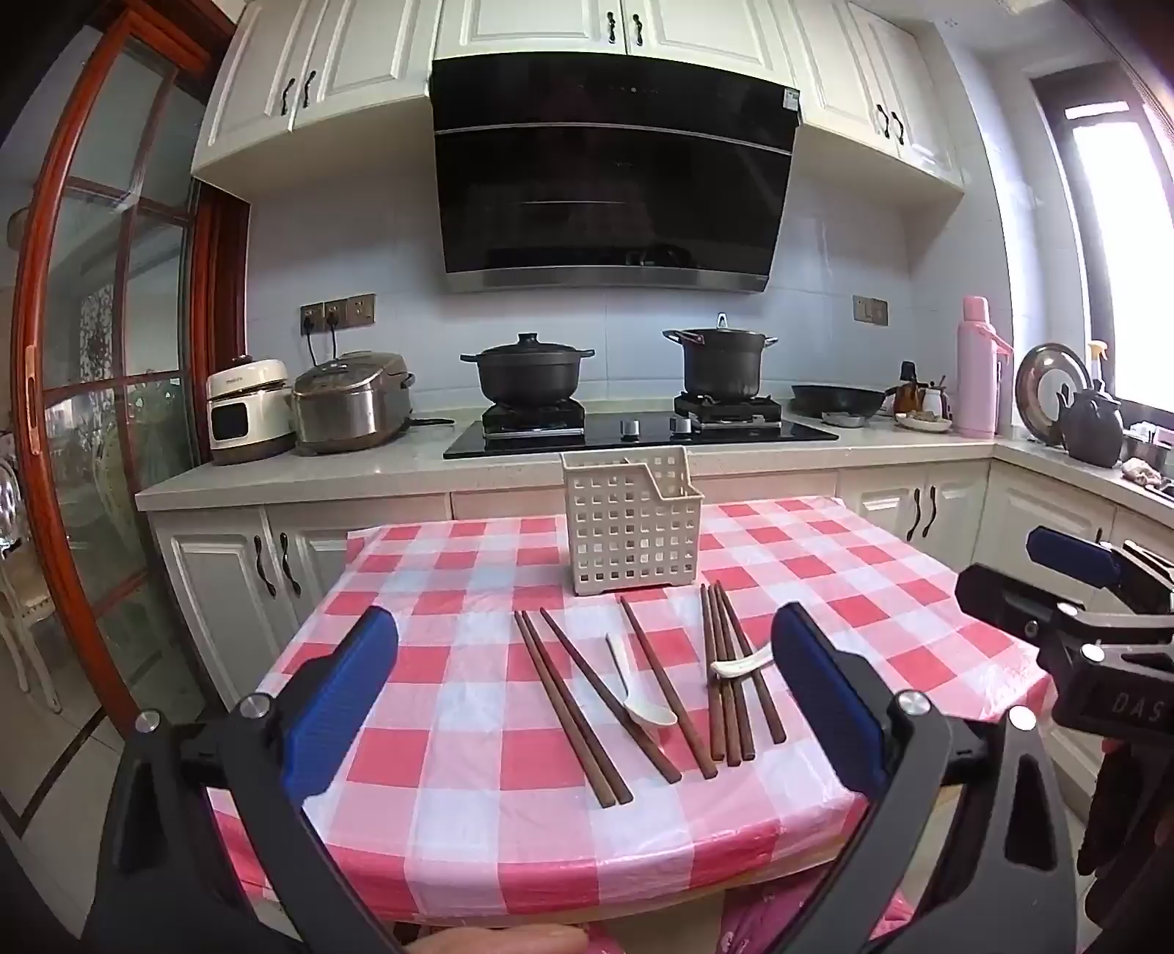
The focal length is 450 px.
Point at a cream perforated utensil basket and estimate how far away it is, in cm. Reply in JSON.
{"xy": [633, 505], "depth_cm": 47.2}
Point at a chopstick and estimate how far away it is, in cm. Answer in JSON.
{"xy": [706, 766], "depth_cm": 25.0}
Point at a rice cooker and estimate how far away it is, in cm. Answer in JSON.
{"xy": [250, 425], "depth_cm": 85.7}
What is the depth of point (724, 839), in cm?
19.7
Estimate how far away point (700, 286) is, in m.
1.178
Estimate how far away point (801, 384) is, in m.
1.372
